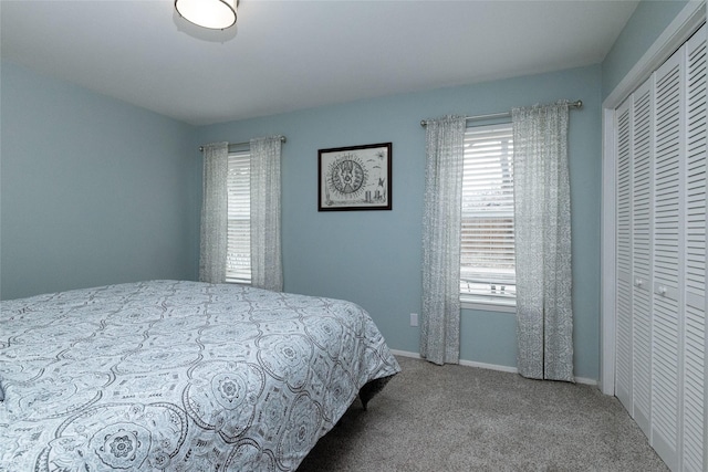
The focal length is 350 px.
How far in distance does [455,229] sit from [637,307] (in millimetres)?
1359

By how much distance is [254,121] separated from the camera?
158 inches

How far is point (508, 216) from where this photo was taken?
296cm

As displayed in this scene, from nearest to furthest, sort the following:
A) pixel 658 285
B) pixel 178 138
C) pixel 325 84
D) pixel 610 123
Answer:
pixel 658 285 → pixel 610 123 → pixel 325 84 → pixel 178 138

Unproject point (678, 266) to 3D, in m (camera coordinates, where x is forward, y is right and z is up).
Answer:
(1.63, 1.53, -0.15)

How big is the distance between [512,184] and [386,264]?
135 cm

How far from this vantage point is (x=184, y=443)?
0.92 m

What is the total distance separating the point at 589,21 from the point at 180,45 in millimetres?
2743

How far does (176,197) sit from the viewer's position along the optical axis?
4.13 metres

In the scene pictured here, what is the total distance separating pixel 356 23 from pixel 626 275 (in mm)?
2420

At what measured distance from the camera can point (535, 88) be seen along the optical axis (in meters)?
2.89

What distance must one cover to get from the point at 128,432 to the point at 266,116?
12.0ft

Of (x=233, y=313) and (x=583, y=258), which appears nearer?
(x=233, y=313)

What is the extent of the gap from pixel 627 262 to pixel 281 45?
110 inches

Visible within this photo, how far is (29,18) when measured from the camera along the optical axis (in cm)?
216

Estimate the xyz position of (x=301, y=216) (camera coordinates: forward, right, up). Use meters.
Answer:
(3.77, -0.57, 0.22)

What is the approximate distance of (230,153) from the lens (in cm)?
413

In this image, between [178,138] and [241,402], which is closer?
[241,402]

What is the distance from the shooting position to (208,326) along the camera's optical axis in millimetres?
1609

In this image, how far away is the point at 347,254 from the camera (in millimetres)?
3580

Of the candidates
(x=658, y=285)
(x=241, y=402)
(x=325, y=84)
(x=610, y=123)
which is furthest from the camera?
(x=325, y=84)

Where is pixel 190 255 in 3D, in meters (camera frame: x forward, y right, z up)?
(4.32, -2.04, -0.25)

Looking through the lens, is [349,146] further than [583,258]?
Yes
